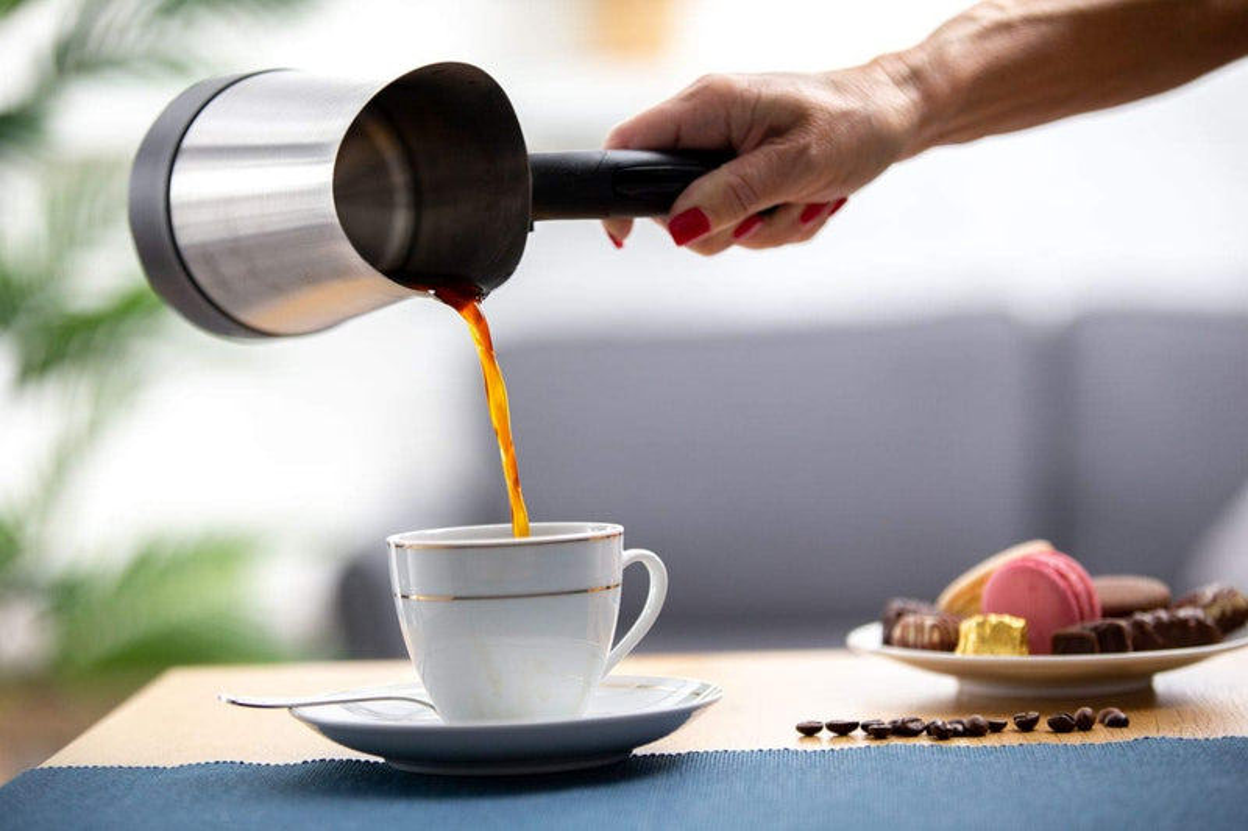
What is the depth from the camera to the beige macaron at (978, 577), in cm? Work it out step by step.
Edges: (945, 614), (1038, 539)
Actual size across the view ≈ 5.1 cm
Size in pixels = √((1038 − 945)² + (614 − 539)²) = 119 px
Focal length ≈ 2840 px
Distance from the camera = focal length × actual size ÷ size in pixels = 2840 × 5.1 ÷ 119 = 121.7 cm
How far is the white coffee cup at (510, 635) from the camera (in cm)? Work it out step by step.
Edges: (391, 587), (669, 587)
Actual size across the view ≈ 9.7 cm
Size in pixels = 669 − 391 = 278 px
Distance from the camera = focal length × actual size ÷ size in pixels = 2840 × 9.7 ÷ 278 = 99.1 cm
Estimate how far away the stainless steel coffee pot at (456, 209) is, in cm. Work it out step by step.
Edges: (128, 187), (725, 161)
Actual size across the view ≈ 22.3 cm
Size in pixels = √((725 − 128)² + (187 − 161)²) = 598 px
Distance from the camera = focal length × actual size ÷ size in pixels = 2840 × 22.3 ÷ 598 = 105.9 cm
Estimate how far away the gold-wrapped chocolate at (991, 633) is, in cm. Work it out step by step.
Edges: (958, 635), (1026, 635)
Actual size across the view ≈ 2.7 cm
Size in pixels = 1026 − 958 = 68 px
Distance from the camera = focal length × actual size ÷ size in pixels = 2840 × 2.7 ÷ 68 = 112.8 cm
